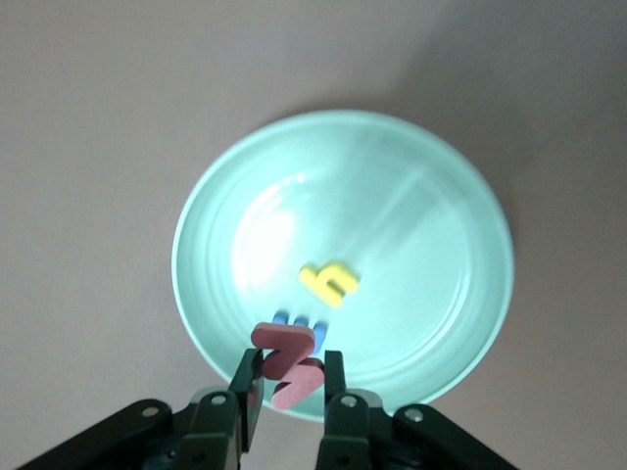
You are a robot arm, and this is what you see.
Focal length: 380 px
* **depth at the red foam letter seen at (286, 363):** 14.7 centimeters
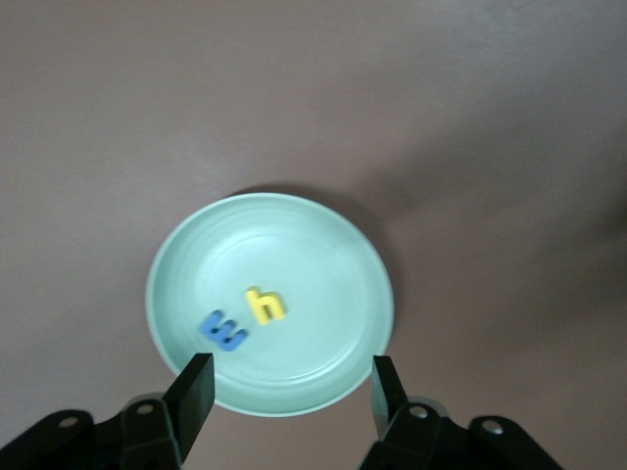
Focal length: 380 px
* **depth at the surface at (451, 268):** 32.5 centimeters
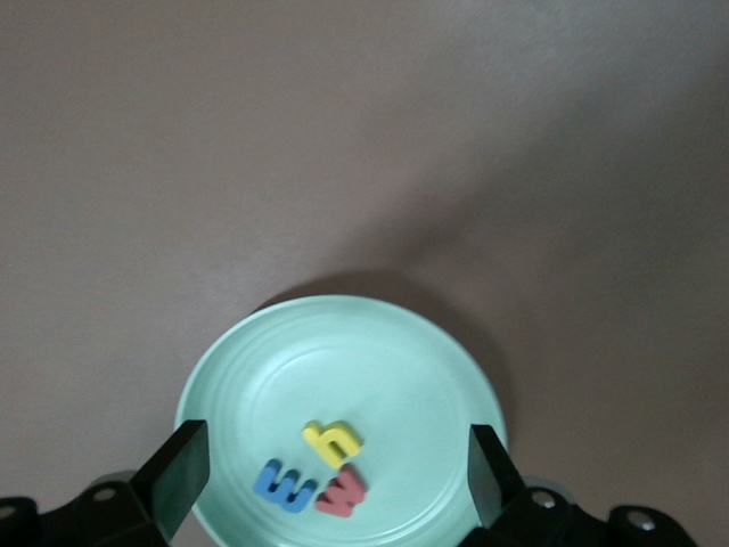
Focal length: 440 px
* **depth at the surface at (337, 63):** 25.3 centimeters
